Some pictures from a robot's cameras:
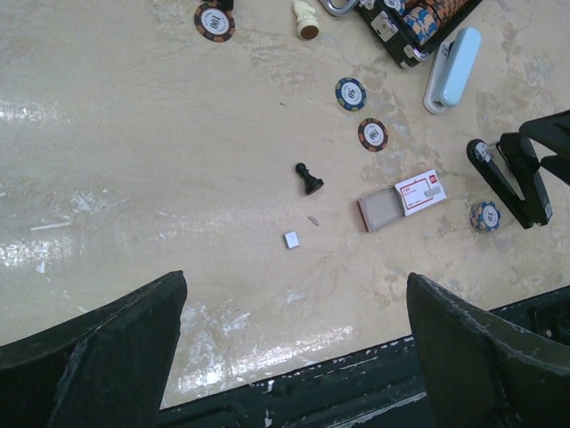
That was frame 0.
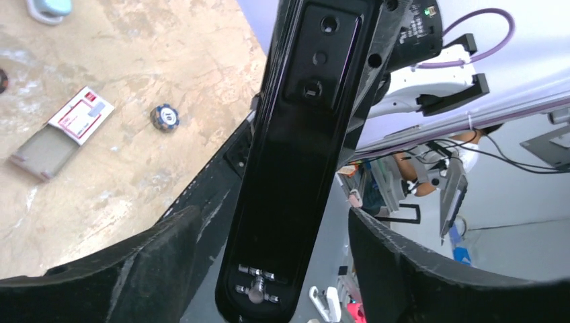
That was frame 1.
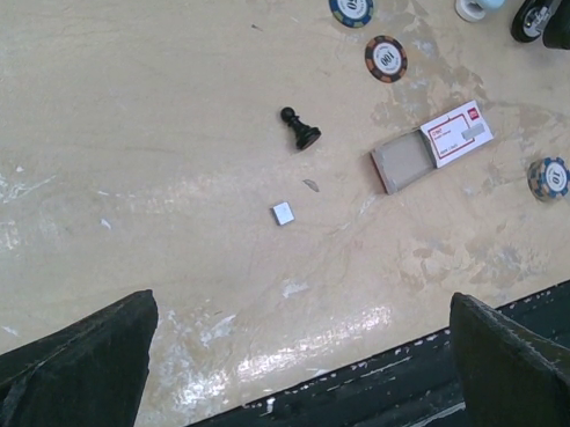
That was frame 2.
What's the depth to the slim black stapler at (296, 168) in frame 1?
roughly 11.5 cm
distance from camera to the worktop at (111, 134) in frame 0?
roughly 33.7 cm
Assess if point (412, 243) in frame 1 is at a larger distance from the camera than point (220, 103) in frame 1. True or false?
false
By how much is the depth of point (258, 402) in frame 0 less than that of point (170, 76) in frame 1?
13.1 cm
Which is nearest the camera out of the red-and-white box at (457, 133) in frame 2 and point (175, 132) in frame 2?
point (175, 132) in frame 2
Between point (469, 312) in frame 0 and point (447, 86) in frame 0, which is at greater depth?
point (447, 86) in frame 0
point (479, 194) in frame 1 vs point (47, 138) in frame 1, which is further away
point (479, 194) in frame 1
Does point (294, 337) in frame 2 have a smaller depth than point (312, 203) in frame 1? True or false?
false
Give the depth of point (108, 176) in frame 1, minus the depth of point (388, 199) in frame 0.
-7.3 cm
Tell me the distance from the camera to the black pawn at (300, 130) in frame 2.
roughly 36.8 cm
